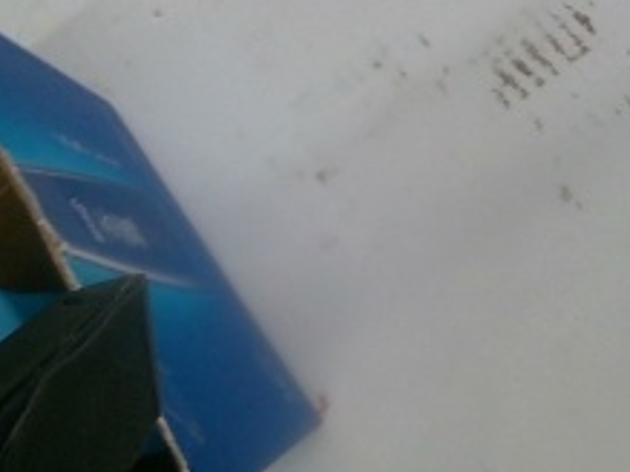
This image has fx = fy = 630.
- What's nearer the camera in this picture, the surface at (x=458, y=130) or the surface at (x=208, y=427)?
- the surface at (x=208, y=427)
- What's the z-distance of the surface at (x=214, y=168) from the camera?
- 40.0 cm
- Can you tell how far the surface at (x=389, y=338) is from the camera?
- 36.5 cm
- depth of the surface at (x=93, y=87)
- 42.6 cm
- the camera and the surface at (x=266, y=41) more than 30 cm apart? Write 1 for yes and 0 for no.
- 1
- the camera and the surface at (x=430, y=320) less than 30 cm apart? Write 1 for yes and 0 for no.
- 0
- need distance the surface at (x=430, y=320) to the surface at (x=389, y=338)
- 2.6 cm
